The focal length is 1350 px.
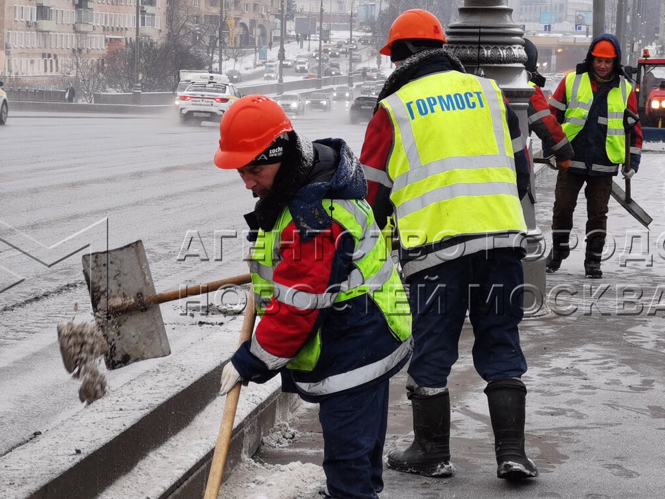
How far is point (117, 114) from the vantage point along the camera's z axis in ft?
164

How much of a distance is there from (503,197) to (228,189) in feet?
43.5

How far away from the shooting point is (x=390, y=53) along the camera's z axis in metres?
5.72

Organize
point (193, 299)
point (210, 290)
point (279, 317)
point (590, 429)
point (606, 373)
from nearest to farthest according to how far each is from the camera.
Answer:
point (279, 317)
point (210, 290)
point (590, 429)
point (606, 373)
point (193, 299)

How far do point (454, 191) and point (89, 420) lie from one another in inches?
66.7

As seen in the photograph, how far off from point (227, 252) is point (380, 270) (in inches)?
331

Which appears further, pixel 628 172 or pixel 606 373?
pixel 628 172

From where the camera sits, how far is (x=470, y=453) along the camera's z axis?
583cm

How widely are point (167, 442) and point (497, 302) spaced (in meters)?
1.43

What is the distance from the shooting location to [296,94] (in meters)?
79.8

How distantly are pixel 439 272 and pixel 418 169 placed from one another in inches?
16.7

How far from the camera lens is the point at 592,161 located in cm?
1095

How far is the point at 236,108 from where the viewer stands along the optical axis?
4077 mm

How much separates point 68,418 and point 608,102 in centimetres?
697

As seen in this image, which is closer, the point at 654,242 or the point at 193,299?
the point at 193,299

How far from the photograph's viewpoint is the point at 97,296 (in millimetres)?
5358

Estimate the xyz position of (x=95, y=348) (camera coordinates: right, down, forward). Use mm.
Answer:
(-960, 402, 5489)

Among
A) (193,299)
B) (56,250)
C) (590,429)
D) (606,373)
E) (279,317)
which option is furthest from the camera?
(56,250)

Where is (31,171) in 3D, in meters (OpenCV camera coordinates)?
(-4.37, -1.14, 19.71)

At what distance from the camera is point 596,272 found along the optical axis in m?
10.8

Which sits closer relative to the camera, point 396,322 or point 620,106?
point 396,322

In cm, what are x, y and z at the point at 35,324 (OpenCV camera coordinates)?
(-190, 48, 868)

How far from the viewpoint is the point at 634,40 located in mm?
73854
